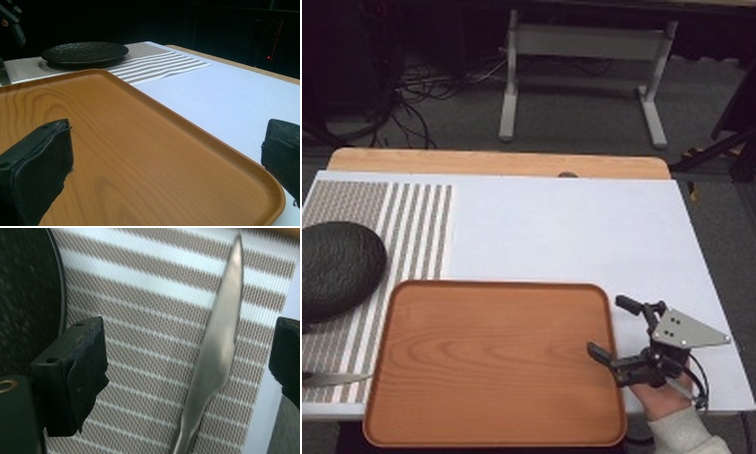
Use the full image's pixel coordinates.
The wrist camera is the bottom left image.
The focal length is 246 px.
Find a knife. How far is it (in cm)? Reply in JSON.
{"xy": [214, 359], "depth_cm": 15.4}
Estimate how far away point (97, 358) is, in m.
0.095
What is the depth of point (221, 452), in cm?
15.1
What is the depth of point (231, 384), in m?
0.154
